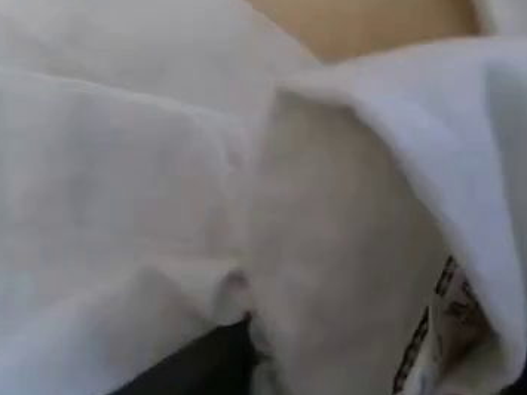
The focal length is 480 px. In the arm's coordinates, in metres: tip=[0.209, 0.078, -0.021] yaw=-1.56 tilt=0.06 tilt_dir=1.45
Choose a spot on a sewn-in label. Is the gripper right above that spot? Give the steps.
Sewn-in label: pixel (420, 349)
Going straight down, the gripper lands at: (376, 335)
Offset right in the image ≈ 0.007 m
Offset up in the image ≈ 0.010 m (measured parallel to the ground, though from here the point appears below the landing spot)
Image right, in the arm's axes = (cos(yaw), sin(yaw)) = (cos(-1.56), sin(-1.56)) = (0.011, -1.000)
Image up, in the arm's axes = (-sin(yaw), cos(yaw)) = (1.000, 0.011)
Move = offset right * image right + offset up * image up = 0.007 * (0.011, -1.000) + 0.010 * (1.000, 0.011) = (0.010, -0.007) m
Goal = tip + move = (0.209, 0.078) + (0.010, -0.007) = (0.219, 0.071) m
Distance to move = sqrt(0.010^2 + (-0.007)^2) = 0.012 m
Lined up (within 0.02 m)? 0.012 < 0.02, so yes
